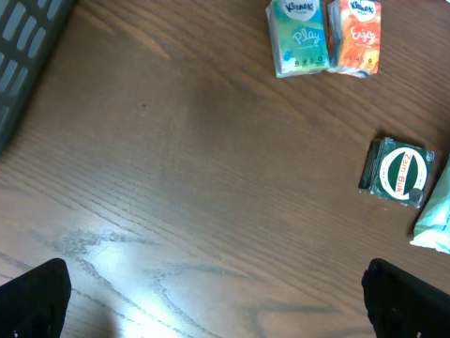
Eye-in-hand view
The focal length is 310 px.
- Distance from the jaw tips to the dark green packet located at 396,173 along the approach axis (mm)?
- 219 millimeters.
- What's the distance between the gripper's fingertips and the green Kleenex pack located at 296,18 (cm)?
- 28.7 centimeters.
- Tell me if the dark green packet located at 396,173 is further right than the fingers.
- Yep.
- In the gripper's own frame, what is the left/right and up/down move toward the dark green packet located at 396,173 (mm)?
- 195 millimeters to the right and 74 millimeters down.
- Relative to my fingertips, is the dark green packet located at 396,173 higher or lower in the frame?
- Higher.
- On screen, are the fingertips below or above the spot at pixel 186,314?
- Above.
